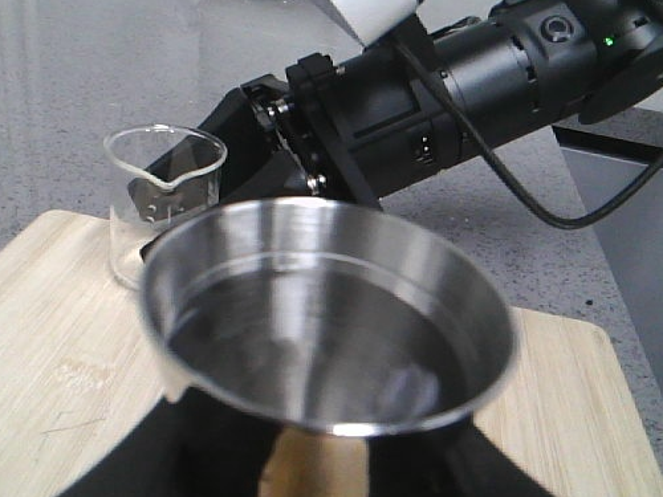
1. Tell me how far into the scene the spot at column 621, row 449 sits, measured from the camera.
Depth: 25.0 cm.
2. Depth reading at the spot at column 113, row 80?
Its depth is about 52.9 cm.
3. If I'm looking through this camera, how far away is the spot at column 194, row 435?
Somewhere near 8.1 cm.
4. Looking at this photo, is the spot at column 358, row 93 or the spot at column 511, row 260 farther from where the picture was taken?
The more distant is the spot at column 511, row 260.
